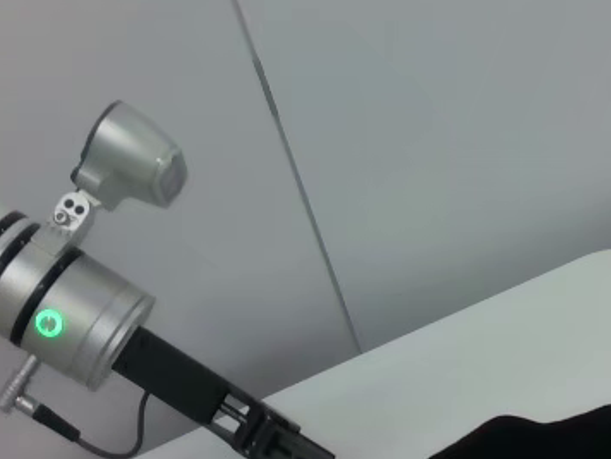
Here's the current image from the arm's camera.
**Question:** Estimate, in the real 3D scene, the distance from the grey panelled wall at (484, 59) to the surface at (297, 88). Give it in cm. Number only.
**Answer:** 14.7

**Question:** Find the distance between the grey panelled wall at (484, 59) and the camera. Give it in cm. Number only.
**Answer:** 79.0

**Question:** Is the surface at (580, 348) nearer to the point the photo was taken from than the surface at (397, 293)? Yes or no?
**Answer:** yes

